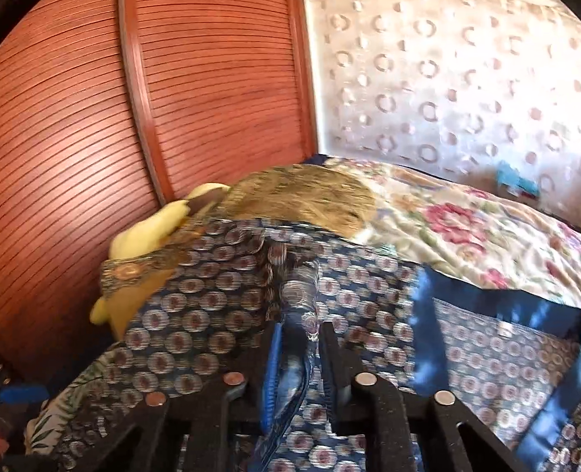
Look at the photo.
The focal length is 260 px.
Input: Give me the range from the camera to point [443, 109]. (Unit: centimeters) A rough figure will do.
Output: 138 centimeters.
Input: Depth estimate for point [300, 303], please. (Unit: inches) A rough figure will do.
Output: 5 inches.
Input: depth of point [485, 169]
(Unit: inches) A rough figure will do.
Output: 54 inches.
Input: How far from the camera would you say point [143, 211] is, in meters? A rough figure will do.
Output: 0.67 meters.
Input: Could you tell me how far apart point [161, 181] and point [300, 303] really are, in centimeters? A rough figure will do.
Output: 66 centimeters.
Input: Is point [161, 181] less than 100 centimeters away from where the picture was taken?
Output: Yes.
